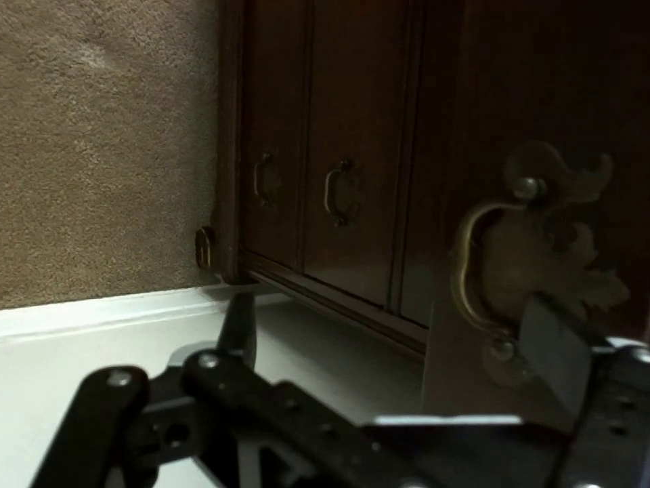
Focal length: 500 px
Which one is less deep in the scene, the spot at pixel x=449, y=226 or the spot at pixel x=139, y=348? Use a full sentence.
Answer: In this photo, of the spot at pixel x=449, y=226 and the spot at pixel x=139, y=348, the one closer to the camera is the spot at pixel x=449, y=226.
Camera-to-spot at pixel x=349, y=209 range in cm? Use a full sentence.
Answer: From the lens, the spot at pixel x=349, y=209 is about 54.1 centimeters away.
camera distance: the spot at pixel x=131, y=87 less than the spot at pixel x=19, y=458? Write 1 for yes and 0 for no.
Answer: 0
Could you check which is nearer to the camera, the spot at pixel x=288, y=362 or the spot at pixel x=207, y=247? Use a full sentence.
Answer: Measured from the camera, the closer of the spot at pixel x=288, y=362 and the spot at pixel x=207, y=247 is the spot at pixel x=288, y=362.
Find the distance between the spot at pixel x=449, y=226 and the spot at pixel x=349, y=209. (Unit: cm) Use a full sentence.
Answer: Taking depth into account, the spot at pixel x=449, y=226 and the spot at pixel x=349, y=209 are 31.0 centimeters apart.
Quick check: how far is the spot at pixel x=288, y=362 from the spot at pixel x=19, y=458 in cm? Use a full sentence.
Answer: The direct distance between the spot at pixel x=288, y=362 and the spot at pixel x=19, y=458 works out to 31.3 centimeters.
